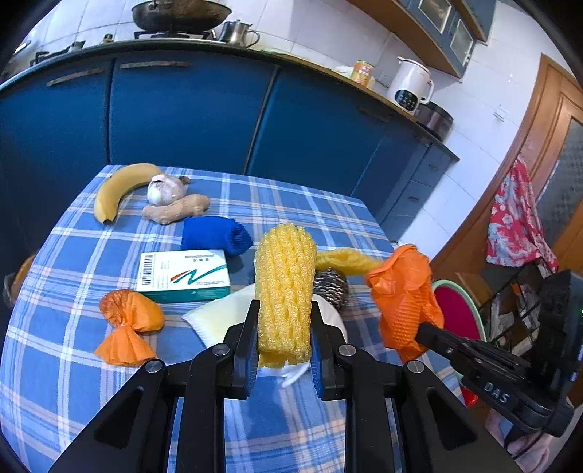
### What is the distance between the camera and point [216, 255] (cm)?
21.8 centimeters

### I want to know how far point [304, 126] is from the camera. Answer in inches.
22.3 inches

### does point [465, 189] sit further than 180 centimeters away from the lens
no

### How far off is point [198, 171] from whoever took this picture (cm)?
36.3 centimeters

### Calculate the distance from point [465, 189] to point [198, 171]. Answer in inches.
56.6 inches

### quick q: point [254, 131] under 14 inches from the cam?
no

